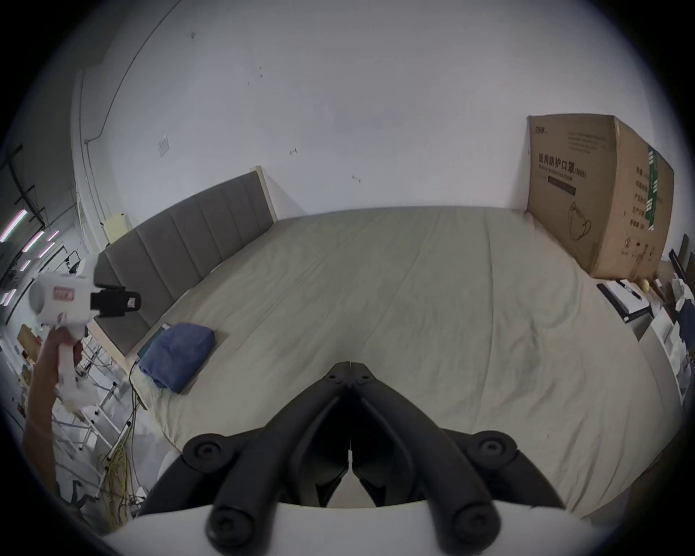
From the camera, how far is point x=399, y=262? (in m)

0.570 m

What's the z-distance of point x=249, y=258 from the camera? (in m)

0.824 m

What's the range from the camera to point x=500, y=258? (in m)

0.488 m

Farther one, point x=392, y=116 or point x=360, y=341?

point x=392, y=116

